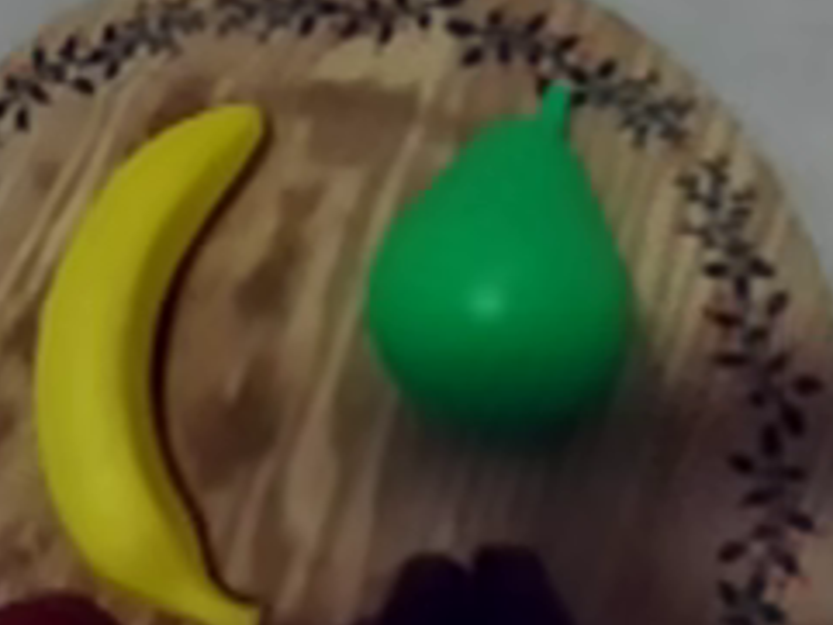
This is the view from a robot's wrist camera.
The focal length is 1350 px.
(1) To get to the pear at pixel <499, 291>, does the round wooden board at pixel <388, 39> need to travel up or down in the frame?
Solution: Down.
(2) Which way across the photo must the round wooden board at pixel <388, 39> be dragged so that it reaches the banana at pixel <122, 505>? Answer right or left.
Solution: Left.
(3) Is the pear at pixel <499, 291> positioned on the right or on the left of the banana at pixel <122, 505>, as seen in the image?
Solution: Right.
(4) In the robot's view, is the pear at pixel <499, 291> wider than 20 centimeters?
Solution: No.
